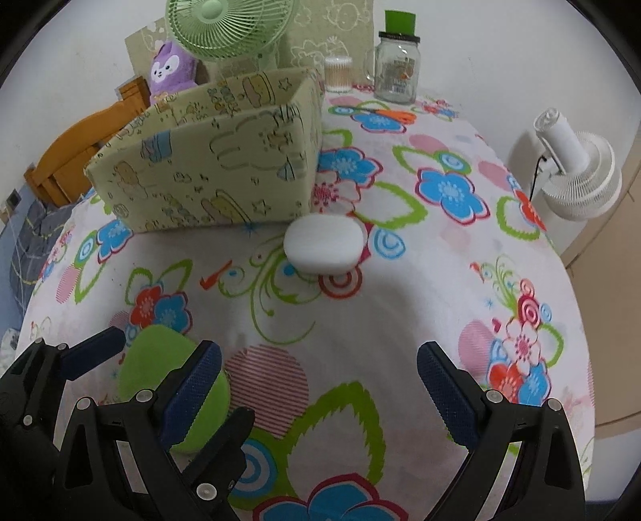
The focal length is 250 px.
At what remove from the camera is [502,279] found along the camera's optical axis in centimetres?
15.7

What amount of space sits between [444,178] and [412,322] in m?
0.170

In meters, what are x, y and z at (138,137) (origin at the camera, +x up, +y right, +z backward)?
(0.147, -0.193, -0.180)

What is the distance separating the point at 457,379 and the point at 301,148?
14.5 centimetres

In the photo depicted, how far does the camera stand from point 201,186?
15.5 cm

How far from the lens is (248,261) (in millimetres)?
180

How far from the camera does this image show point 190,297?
6.54 inches

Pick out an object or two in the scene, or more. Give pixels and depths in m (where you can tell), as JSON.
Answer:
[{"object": "box", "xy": [208, 168], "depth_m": 0.142}, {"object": "white fan", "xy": [577, 176]}, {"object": "cotton-swab tub", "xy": [339, 72], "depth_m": 0.354}]

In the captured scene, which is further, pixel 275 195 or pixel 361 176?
pixel 361 176

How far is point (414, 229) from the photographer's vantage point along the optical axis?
18.6 cm

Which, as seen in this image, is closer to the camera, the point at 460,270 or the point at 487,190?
the point at 460,270

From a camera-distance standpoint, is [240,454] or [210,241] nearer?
[240,454]

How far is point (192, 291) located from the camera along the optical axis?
0.552 feet

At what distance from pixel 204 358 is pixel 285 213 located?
0.394 feet

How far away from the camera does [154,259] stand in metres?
0.189

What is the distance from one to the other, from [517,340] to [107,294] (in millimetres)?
350

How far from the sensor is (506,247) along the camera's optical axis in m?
0.173

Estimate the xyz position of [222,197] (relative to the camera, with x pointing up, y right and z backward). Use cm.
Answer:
(5.6, -7.0, -16.5)
